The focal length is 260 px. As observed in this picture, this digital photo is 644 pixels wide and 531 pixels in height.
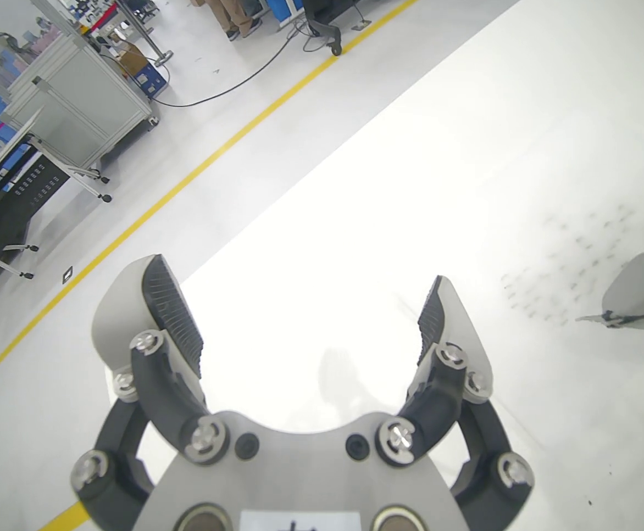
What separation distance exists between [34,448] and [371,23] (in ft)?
11.828

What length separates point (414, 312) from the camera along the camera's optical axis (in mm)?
261

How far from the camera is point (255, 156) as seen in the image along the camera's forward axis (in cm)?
167.6

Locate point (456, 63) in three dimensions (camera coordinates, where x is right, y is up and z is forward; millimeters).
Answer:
(201, 299, 382)

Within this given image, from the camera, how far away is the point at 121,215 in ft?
6.452

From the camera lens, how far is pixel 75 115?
2.146 meters

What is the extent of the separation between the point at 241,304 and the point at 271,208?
14.7 centimetres

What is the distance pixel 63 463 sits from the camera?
3.913 feet

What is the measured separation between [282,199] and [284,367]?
233 mm

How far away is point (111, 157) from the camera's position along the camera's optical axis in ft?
8.307

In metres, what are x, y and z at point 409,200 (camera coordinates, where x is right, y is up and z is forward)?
(0.103, 0.077, 0.314)

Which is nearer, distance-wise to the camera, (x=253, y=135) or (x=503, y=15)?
(x=503, y=15)

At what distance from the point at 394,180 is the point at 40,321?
8.923 ft

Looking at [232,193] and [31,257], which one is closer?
[232,193]

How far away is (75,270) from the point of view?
1.879 metres

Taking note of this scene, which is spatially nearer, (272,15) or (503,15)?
(503,15)

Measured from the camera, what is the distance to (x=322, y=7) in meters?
1.871

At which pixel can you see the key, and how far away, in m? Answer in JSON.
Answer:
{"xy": [590, 318], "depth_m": 0.212}
